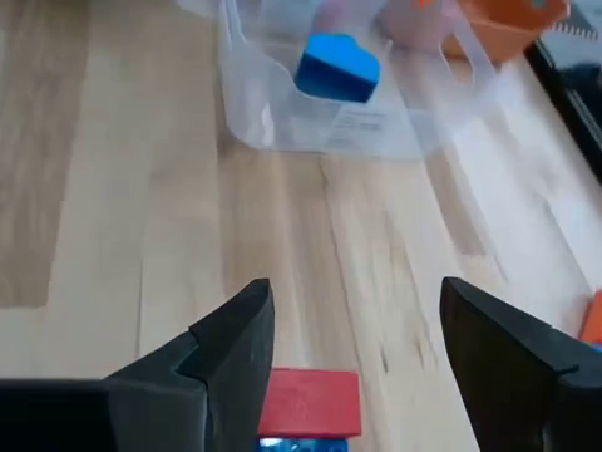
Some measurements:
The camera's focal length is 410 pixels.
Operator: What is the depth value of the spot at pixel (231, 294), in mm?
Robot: 236
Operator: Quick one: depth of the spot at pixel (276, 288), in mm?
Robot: 247
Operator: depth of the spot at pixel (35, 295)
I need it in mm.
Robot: 206
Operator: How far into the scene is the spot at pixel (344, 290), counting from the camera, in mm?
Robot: 261
